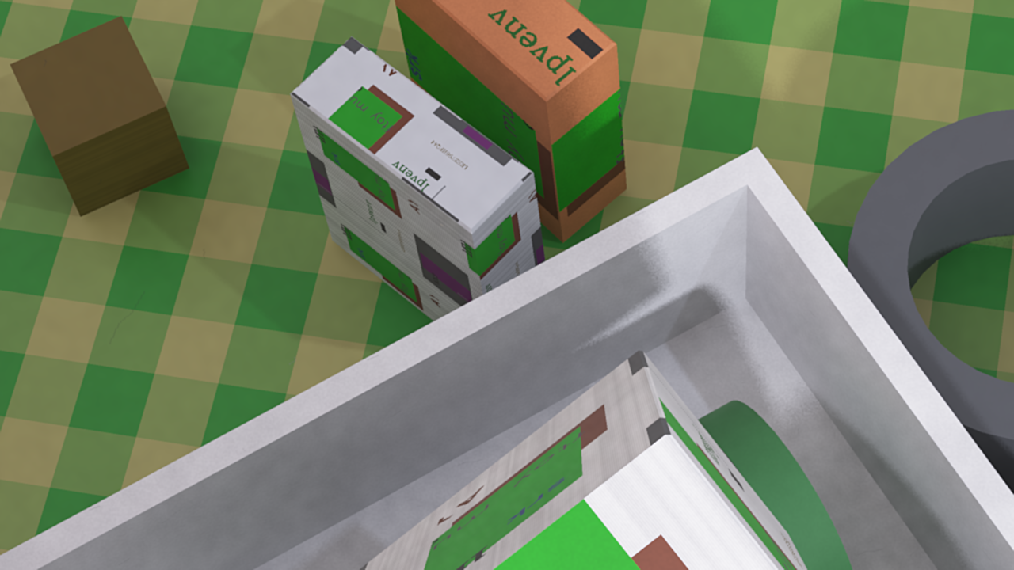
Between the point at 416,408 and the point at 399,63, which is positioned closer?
the point at 416,408

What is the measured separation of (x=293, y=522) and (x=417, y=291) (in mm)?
86

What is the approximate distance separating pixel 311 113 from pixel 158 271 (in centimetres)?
10.9

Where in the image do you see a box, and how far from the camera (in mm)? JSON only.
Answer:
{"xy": [528, 93], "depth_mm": 737}

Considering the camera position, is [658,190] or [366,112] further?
[658,190]

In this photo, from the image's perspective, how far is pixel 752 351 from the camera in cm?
78.1

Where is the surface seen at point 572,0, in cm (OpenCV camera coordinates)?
(2.2, -9.7, 85.1)

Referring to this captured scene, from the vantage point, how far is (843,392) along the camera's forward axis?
0.74 meters

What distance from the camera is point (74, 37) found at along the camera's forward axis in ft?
2.66

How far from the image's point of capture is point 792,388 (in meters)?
0.77

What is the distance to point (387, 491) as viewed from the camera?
2.510 ft

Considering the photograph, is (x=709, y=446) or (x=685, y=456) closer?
(x=685, y=456)

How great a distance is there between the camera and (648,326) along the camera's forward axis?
76.8cm

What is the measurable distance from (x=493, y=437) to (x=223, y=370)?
9.1 cm

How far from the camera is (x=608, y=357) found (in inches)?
30.36

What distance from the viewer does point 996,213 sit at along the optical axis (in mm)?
782

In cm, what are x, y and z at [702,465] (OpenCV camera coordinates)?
(3.8, 3.6, 49.2)

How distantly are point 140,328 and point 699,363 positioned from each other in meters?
0.18
